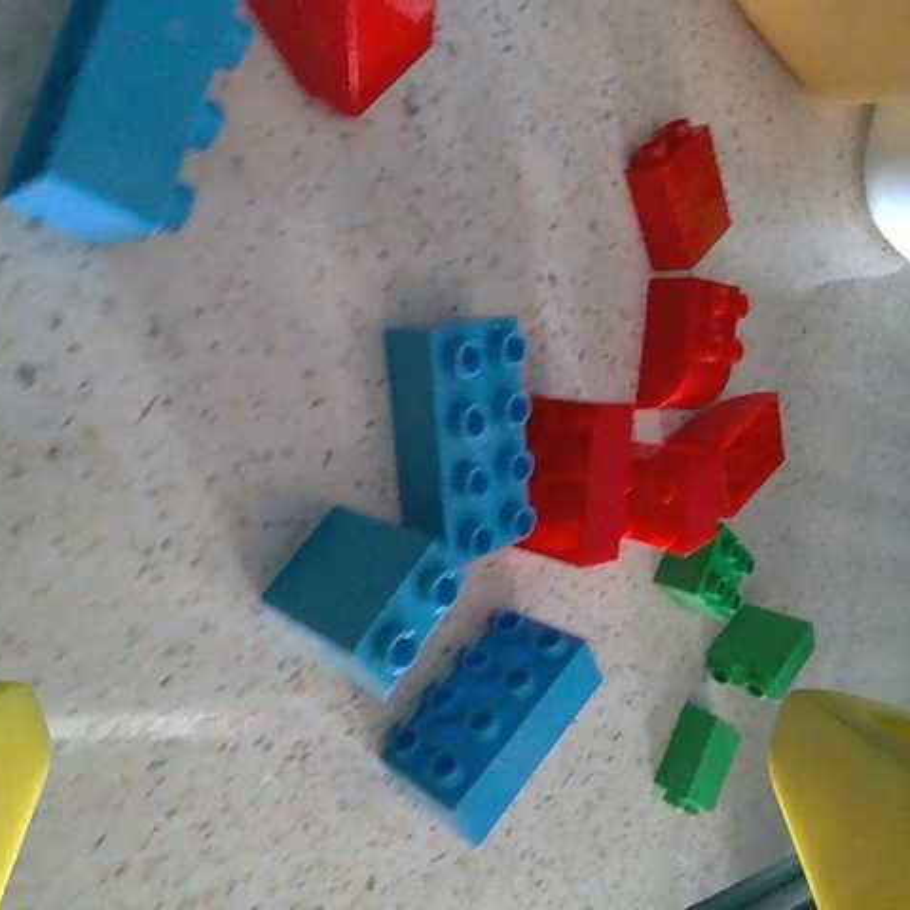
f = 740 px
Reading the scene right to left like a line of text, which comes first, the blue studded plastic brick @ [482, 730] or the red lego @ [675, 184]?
The red lego.
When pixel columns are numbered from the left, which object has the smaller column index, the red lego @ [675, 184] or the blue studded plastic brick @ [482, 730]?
The blue studded plastic brick.
